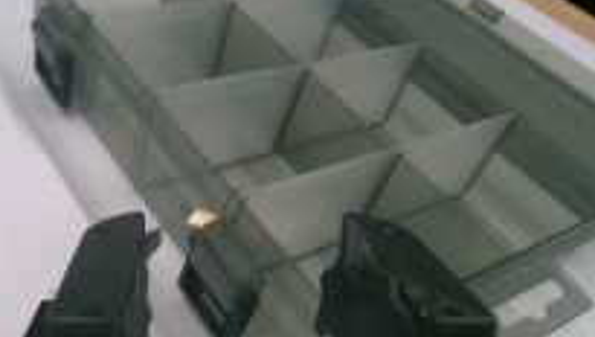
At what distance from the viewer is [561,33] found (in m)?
0.437

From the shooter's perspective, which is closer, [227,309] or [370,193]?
[227,309]

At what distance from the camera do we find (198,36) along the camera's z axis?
256 mm

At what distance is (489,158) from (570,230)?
0.204 ft

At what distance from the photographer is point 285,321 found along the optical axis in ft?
0.531

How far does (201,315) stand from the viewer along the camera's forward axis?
0.179 metres

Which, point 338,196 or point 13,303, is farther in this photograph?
point 338,196

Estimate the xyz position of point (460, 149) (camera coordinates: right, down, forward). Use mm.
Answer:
(56, -6, 238)

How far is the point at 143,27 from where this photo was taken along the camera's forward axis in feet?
0.777

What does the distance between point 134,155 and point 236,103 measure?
4.0 centimetres

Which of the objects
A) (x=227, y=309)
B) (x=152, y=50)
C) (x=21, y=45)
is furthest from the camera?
(x=21, y=45)

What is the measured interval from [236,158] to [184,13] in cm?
5.9

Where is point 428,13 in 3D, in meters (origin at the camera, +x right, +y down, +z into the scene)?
(0.074, -0.090, 0.398)

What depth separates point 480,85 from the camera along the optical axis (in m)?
0.260

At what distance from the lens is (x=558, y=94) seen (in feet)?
1.199

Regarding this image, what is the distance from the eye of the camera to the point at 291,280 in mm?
155

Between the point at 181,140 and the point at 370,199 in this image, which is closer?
the point at 181,140

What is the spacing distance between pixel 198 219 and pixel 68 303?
0.112 m

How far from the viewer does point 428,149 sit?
0.728ft

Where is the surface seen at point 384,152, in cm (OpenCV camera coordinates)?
(2.6, -0.5, 20.5)

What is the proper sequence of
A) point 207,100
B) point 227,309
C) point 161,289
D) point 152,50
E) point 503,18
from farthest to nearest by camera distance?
point 503,18 > point 152,50 > point 207,100 > point 161,289 > point 227,309

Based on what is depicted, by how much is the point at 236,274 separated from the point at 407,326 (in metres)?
0.089

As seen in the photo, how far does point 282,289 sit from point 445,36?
25.9 centimetres
